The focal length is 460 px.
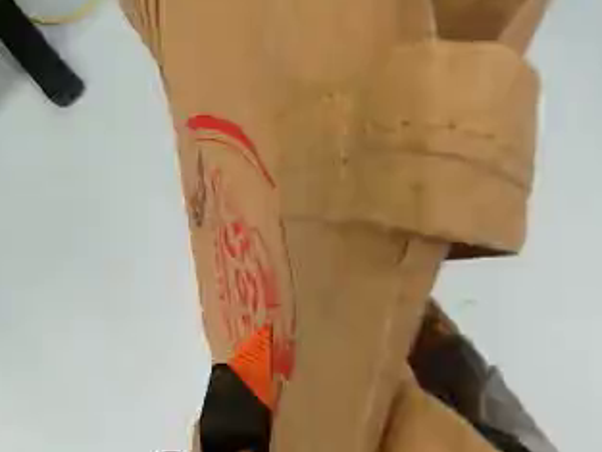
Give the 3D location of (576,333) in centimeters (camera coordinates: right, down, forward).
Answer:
(47.7, 19.0, 80.9)

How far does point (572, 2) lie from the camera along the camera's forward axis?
0.887 m

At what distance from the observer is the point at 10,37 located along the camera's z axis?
87.1 centimetres

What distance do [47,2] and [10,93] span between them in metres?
0.194

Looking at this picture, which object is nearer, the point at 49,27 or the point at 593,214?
the point at 593,214

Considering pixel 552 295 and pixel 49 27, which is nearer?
pixel 552 295

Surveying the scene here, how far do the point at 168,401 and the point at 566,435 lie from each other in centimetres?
71.1

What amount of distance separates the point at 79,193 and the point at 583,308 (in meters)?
0.947

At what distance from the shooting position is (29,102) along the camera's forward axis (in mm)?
913

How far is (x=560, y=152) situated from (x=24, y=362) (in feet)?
3.513

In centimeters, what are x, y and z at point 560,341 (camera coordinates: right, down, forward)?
(45.1, 20.4, 80.9)

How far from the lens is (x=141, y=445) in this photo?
81.4 cm

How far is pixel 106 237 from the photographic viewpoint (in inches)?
34.24

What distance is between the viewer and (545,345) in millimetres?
809

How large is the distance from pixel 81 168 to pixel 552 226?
87.7cm

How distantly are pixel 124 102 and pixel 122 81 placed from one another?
0.138 ft

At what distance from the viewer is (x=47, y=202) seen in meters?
0.885

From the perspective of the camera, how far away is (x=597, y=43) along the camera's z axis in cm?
87.5

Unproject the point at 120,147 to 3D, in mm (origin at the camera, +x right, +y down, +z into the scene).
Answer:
(-351, -150, 892)

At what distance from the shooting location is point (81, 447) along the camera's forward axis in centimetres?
81.7

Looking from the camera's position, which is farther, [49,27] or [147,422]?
[49,27]
